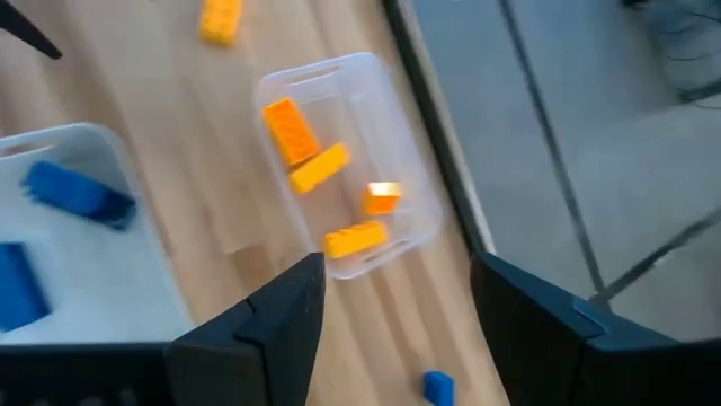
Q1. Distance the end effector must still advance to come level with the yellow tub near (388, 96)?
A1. ~38.2 centimeters.

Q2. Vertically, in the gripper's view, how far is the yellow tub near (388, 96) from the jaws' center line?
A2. 2.1 centimeters up.

